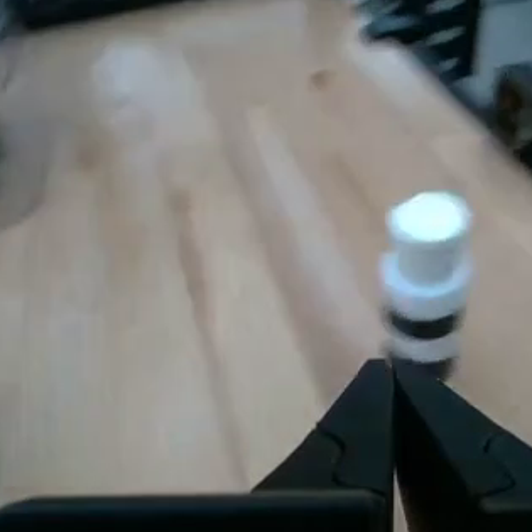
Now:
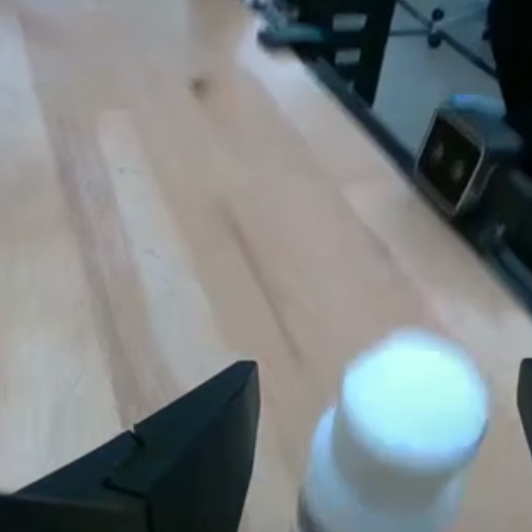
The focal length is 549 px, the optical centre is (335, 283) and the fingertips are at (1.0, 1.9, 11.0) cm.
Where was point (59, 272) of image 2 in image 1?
[235, 215]
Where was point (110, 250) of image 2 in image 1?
[265, 198]
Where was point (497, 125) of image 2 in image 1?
out of view
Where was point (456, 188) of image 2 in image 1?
[514, 129]
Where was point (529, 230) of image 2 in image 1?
out of view
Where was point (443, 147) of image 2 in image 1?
[509, 101]
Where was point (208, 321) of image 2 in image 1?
[331, 235]
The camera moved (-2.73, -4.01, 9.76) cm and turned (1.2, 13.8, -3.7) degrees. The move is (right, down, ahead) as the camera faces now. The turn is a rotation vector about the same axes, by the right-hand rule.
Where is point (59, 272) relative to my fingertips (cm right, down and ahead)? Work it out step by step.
Match in image 1: (235, 215)
Lens distortion: small
Corrected for the turn = (235, 215) rotated by (-1.2, -13.8, 3.7) degrees = (94, 211)
Parallax in y = 211 - 272 = -61 px
Pixels from centre = 211 - 283 = -72 px
Depth = (focal length * move down - pixels from centre * move ahead) / parallax = (549 * (-4.01) - (-72) * 9.76) / (-61) = (-2201.49 - (-702.72)) / (-61) = -1498.77 / (-61) = 24.6 cm
Right of the camera = (x - centre x) * depth / focal length = (59 - 335) * 24.6 / 549 = -12.4 cm
Down from the camera = (y - centre y) * depth / focal length = (272 - 283) * 24.6 / 549 = -0.5 cm
Offset = (right, down, depth) - fingertips = (-12.4, -0.5, 24.6) - (1.0, 1.9, 11.0) = (-13.4, -2.4, 13.6) cm
If I closed now, would that point be between the fingertips? no
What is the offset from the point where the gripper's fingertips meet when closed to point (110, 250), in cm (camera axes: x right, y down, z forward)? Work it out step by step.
Match in image 1: (265, 198)
Lens distortion: small
Corrected for the turn = (265, 198) rotated by (-1.2, -13.8, 3.7) degrees = (130, 196)
Parallax in y = 196 - 250 = -54 px
Pixels from centre = 196 - 283 = -87 px
Depth = (focal length * move down - pixels from centre * move ahead) / parallax = (549 * (-4.01) - (-87) * 9.76) / (-54) = (-2201.49 - (-849.12)) / (-54) = -1352.37 / (-54) = 25.0 cm
Right of the camera = (x - centre x) * depth / focal length = (110 - 335) * 25.0 / 549 = -10.2 cm
Down from the camera = (y - centre y) * depth / focal length = (250 - 283) * 25.0 / 549 = -1.5 cm
Offset = (right, down, depth) - fingertips = (-10.2, -1.5, 25.0) - (1.0, 1.9, 11.0) = (-11.2, -3.4, 14.0) cm
If I closed now, would that point be between the fingertips? no
